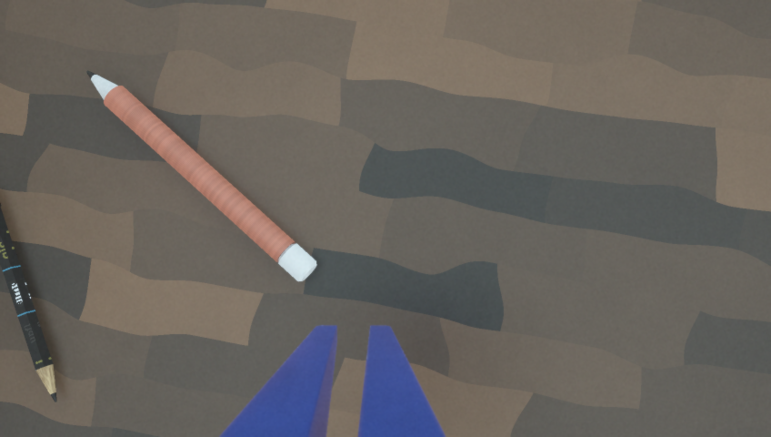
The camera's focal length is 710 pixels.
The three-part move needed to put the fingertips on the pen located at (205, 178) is 6.3 cm to the left, 0.8 cm up and 10.8 cm forward.
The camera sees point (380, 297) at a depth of 27.6 cm.
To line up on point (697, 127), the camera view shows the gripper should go up.
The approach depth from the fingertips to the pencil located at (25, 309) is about 9.6 cm.
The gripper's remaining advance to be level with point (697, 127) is 11.4 cm.
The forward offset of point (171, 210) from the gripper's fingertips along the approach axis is 11.4 cm.
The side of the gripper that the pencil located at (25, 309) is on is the left.
